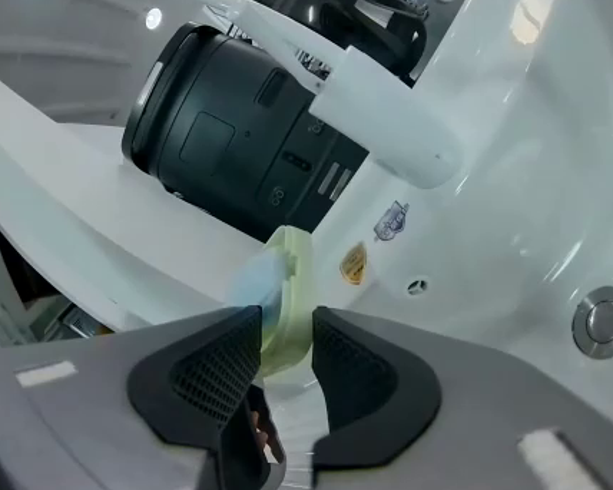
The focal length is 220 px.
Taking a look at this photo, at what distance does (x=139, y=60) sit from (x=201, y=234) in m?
5.885

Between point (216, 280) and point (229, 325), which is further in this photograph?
point (216, 280)

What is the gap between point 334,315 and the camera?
4.12 inches

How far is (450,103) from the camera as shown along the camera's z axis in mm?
149

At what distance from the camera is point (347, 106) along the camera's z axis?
0.389 ft

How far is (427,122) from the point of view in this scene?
0.121 meters

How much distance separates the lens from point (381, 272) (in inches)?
7.30

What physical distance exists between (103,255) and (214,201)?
1.099 ft

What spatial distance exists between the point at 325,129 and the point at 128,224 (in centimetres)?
54.6

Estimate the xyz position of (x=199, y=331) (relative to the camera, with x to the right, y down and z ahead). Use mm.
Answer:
(-41, 35, 78)

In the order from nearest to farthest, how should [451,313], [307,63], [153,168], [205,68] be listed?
[307,63]
[451,313]
[205,68]
[153,168]

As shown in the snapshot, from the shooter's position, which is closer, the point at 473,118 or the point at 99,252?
the point at 473,118

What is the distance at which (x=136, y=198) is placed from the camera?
0.432m

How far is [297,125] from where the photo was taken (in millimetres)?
527

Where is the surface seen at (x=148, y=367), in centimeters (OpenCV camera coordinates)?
(-4.5, 3.9, 5.3)

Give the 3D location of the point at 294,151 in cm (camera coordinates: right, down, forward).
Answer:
(-3.1, -25.5, 55.1)

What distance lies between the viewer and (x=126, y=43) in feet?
8.338

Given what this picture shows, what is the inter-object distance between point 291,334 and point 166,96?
0.686m

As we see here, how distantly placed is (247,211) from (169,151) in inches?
11.59

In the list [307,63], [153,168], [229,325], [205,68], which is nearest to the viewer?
[229,325]

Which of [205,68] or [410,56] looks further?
[410,56]

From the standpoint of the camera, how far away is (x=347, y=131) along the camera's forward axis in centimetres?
13.7

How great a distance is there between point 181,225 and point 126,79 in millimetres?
5890
